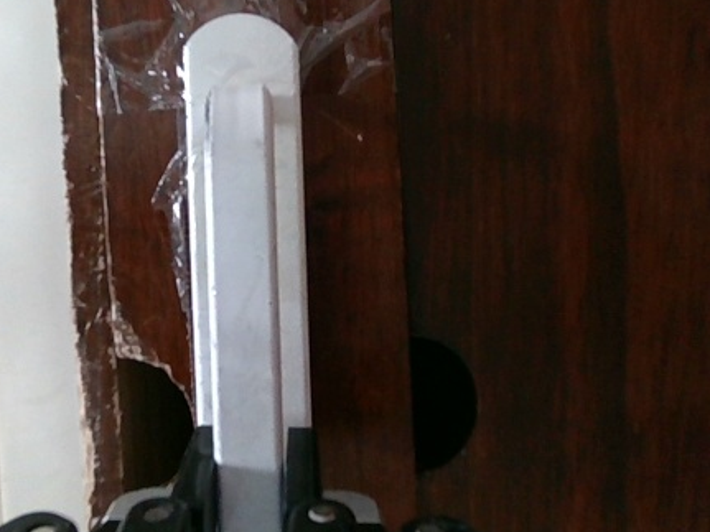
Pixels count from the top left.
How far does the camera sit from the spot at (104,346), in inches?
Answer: Approximately 6.9 in.
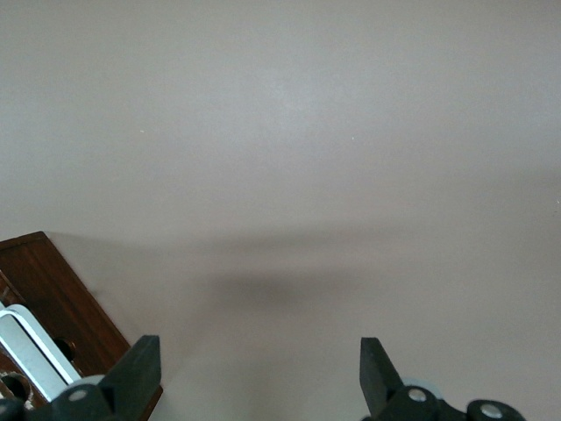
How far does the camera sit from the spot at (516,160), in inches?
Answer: Approximately 21.7 in.
